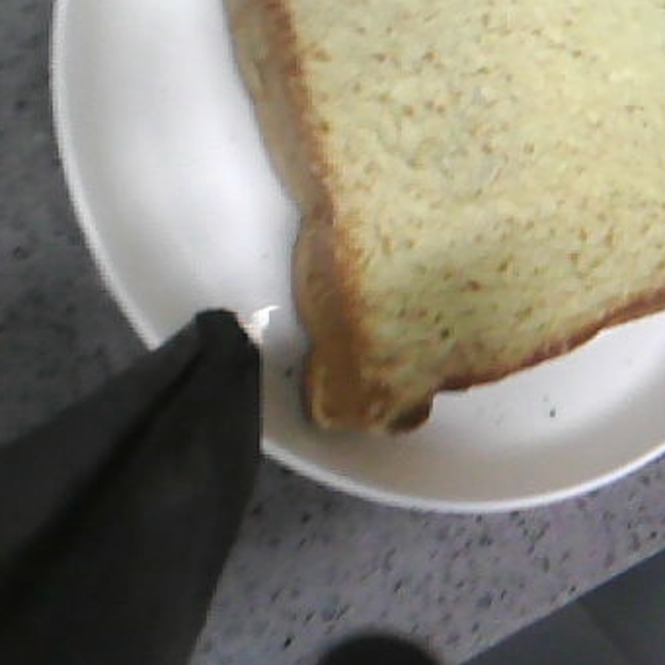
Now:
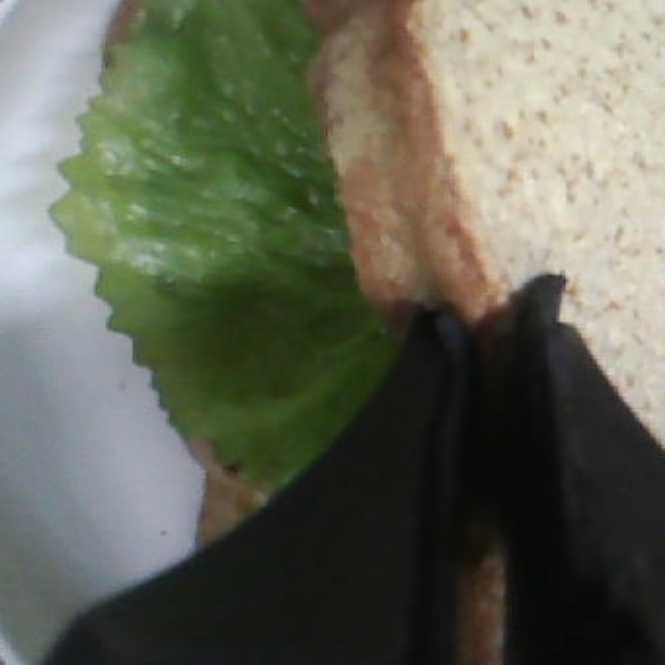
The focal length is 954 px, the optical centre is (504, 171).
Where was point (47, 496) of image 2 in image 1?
[177, 207]
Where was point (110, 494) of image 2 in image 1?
[226, 214]
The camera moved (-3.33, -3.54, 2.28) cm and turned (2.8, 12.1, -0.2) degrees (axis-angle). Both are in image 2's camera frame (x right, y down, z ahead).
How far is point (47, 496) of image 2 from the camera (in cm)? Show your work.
Same point in image 1: (177, 207)
Lens distortion: small
Corrected for the turn = (177, 207) rotated by (-2.8, -12.1, 0.2) degrees = (-71, 259)
Shift in y = 259 − 496 = -237 px
Pixels from centre = 259 − 171 = 88 px
Depth = (focal length × move down − pixels from centre × move ahead) ÷ shift = (954 × (-3.54) − 88 × 2.28) ÷ (-237) = (-3377.16 − 200.64) ÷ (-237) = -3577.8 ÷ (-237) = 15.1 cm
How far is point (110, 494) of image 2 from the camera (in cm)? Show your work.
Same point in image 1: (226, 214)
Lens distortion: small
Corrected for the turn = (226, 214) rotated by (-2.8, -12.1, 0.2) degrees = (-12, 266)
Shift in y = 266 − 494 = -228 px
Pixels from centre = 266 − 171 = 95 px
Depth = (focal length × move down − pixels from centre × move ahead) ÷ shift = (954 × (-3.54) − 95 × 2.28) ÷ (-228) = (-3377.16 − 216.6) ÷ (-228) = -3593.76 ÷ (-228) = 15.8 cm
